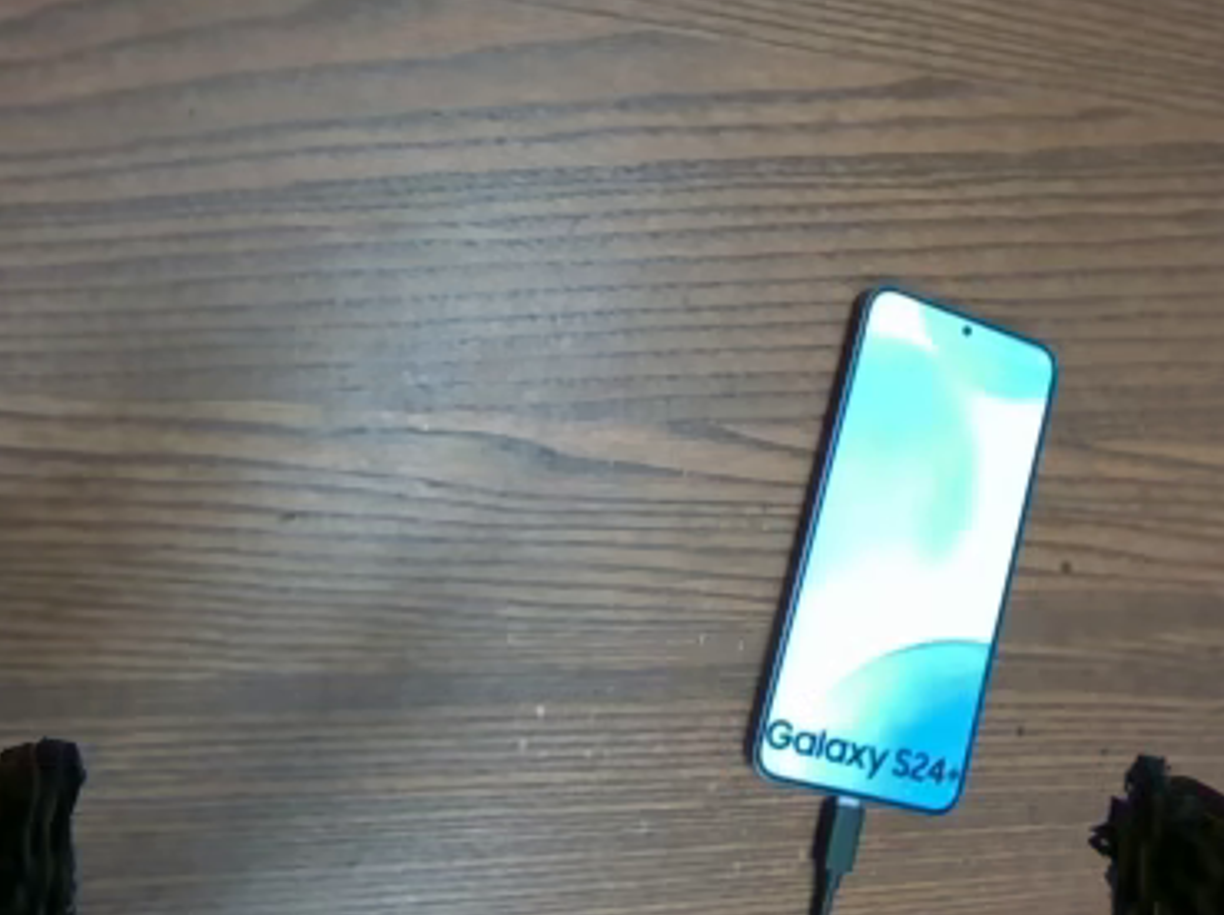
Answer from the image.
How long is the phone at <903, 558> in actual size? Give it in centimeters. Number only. 15.6
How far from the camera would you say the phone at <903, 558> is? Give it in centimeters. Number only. 33.9
